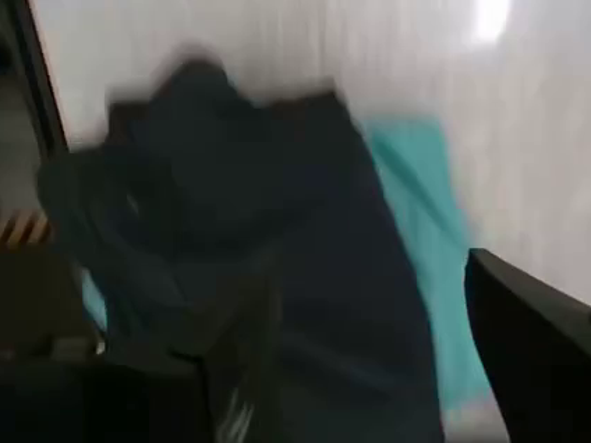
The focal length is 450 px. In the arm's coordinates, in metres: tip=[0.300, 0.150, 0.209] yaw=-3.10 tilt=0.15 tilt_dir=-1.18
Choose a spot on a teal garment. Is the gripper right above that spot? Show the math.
Teal garment: pixel (406, 138)
Where the gripper would land: (363, 176)
Offset right in the image ≈ 0.027 m
Offset up in the image ≈ 0.015 m
Image right, in the arm's axes = (cos(yaw), sin(yaw)) = (cos(-3.10), sin(-3.10)) = (-0.999, -0.042)
Image up, in the arm's axes = (-sin(yaw), cos(yaw)) = (0.042, -0.999)
Move = offset right · image right + offset up · image up = 0.027 · (-0.999, -0.042) + 0.015 · (0.042, -0.999) = (-0.026, -0.016) m
Target = tip + move = (0.300, 0.150) + (-0.026, -0.016) = (0.274, 0.134) m
Length of the move = √((-0.026)² + (-0.016)²) = 0.031 m
Lined up (within 0.02 m)? 0.031 ≥ 0.02, so no
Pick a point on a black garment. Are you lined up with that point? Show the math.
Black garment: pixel (236, 198)
Where the gripper would land: (363, 176)
Offset right in the image ≈ -0.064 m
Offset up in the image ≈ -0.010 m
Image right, in the arm's axes = (cos(yaw), sin(yaw)) = (cos(-3.10), sin(-3.10)) = (-0.999, -0.042)
Image up, in the arm's axes = (-sin(yaw), cos(yaw)) = (0.042, -0.999)
Move = offset right · image right + offset up · image up = -0.064 · (-0.999, -0.042) + (-0.010) · (0.042, -0.999) = (0.064, 0.013) m
Target = tip + move = (0.300, 0.150) + (0.064, 0.013) = (0.364, 0.163) m
Length of the move = √(0.064² + 0.013²) = 0.065 m
Lined up (within 0.02 m)? 0.065 ≥ 0.02, so no
